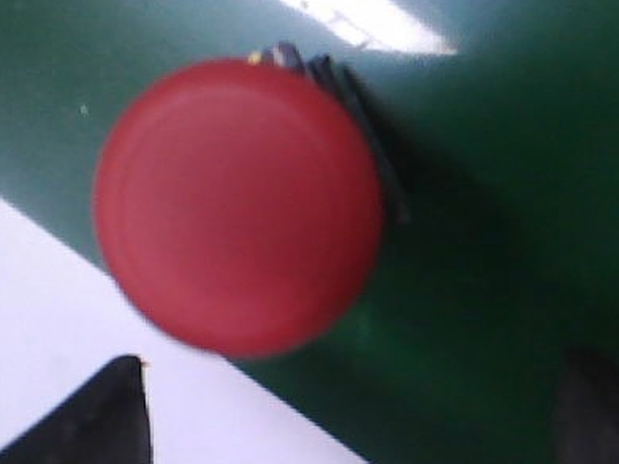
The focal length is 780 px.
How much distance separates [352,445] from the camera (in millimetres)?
186

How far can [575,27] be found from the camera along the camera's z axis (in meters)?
0.160

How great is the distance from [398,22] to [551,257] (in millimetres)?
61

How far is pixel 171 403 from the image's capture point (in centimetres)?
26.9

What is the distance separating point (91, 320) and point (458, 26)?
165 mm

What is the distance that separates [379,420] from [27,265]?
14.3cm

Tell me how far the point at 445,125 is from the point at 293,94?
0.250ft

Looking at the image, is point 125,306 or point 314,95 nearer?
point 314,95

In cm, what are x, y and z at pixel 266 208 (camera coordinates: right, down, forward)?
(-0.5, -0.3, 10.0)

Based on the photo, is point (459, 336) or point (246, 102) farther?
point (459, 336)

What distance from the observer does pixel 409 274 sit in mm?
176

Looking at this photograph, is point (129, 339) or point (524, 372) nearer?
point (524, 372)

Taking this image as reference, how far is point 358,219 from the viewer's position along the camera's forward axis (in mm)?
101

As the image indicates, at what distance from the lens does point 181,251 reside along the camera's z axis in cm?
10.3

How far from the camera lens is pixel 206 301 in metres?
0.103

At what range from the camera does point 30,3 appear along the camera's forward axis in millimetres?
178

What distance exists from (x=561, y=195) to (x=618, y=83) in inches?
1.04

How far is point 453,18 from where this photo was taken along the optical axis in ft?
0.538

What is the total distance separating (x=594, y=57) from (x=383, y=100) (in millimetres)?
45

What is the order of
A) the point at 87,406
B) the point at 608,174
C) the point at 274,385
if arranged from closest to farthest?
1. the point at 87,406
2. the point at 608,174
3. the point at 274,385

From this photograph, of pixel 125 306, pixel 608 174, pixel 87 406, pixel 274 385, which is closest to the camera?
pixel 87 406

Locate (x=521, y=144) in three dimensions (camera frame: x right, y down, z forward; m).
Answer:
(0.046, -0.019, 0.167)

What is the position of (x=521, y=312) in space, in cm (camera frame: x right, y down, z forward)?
(4.8, 1.8, 17.3)
